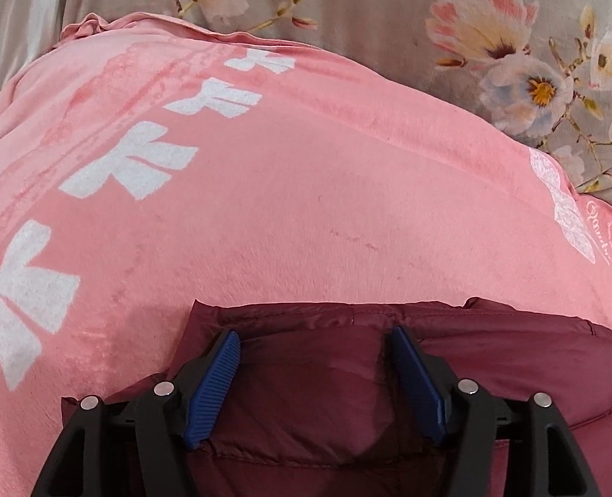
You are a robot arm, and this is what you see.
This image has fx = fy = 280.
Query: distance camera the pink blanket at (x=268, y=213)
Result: 7.1 inches or so.
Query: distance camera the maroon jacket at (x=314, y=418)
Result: 3.7 inches or so.
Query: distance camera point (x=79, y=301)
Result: 4.3 inches or so.
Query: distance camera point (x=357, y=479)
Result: 3.2 inches or so.
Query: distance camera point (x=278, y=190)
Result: 7.9 inches or so.
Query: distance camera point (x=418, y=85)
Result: 16.4 inches or so.
